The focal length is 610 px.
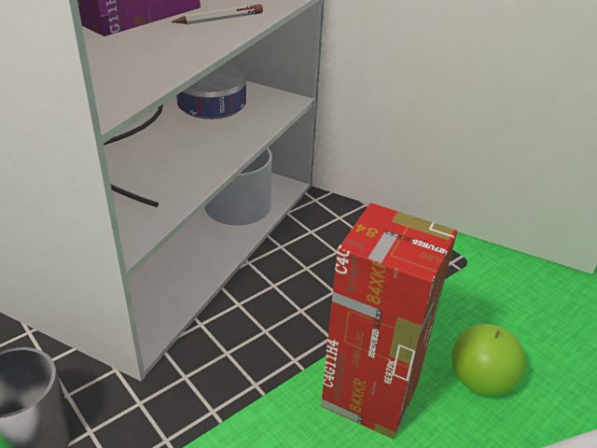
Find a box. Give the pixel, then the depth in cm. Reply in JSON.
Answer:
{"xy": [383, 315], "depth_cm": 47.5}

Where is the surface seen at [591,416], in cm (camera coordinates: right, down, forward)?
(28.0, 18.4, 58.7)

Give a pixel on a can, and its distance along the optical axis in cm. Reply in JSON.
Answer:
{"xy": [215, 94], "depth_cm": 70.4}

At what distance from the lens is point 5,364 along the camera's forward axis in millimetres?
523

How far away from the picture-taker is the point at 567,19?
600mm

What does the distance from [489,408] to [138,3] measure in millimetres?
513

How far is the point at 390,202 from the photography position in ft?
2.681

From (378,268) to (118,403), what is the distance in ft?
0.960

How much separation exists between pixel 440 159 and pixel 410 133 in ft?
0.159

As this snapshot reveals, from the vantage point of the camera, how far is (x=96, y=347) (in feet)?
1.965

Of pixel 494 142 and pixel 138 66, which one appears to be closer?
pixel 138 66

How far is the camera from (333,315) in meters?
0.503

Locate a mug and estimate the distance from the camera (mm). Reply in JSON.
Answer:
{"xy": [11, 393], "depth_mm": 544}

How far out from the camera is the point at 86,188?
1.518 ft

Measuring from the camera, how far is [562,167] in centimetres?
68.5

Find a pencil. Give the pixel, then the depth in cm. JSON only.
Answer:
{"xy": [219, 14], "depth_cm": 61.2}

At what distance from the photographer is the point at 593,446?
1.752ft

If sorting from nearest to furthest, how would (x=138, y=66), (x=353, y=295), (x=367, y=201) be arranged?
1. (x=353, y=295)
2. (x=138, y=66)
3. (x=367, y=201)

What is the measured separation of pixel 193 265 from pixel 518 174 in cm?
39.3

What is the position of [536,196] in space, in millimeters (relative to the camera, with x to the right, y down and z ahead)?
(279, -32, 718)
